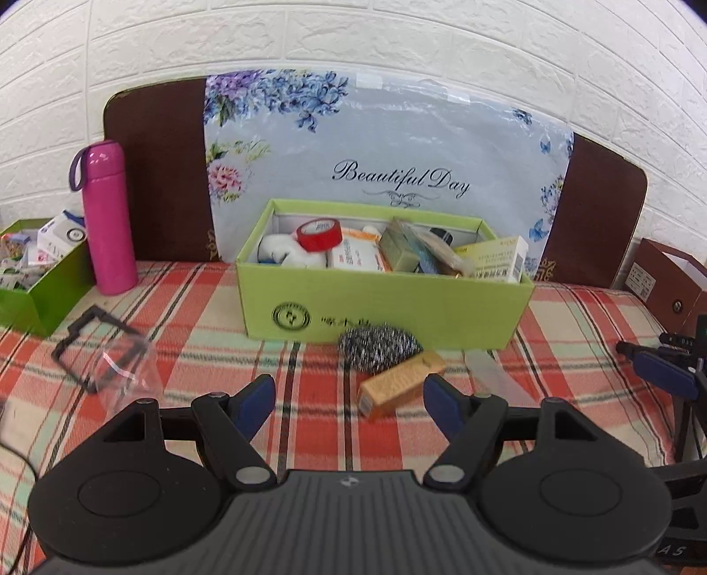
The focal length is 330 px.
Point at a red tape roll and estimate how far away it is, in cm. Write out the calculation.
Position in the image: (320, 234)
Endpoints: (297, 238), (341, 231)
Size in pixels = sqrt((341 - 297)**2 + (238 - 231)**2) = 45 px
Actual size ~ 4.6 cm
Distance = focal length * actual size / size in pixels = 330 * 4.6 / 45 = 33.7 cm
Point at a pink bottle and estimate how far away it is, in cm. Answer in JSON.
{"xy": [101, 180], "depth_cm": 28.8}
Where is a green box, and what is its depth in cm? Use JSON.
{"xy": [286, 302], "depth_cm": 28.9}
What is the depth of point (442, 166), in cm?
37.0
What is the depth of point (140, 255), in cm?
42.8
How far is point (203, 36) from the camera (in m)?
0.274
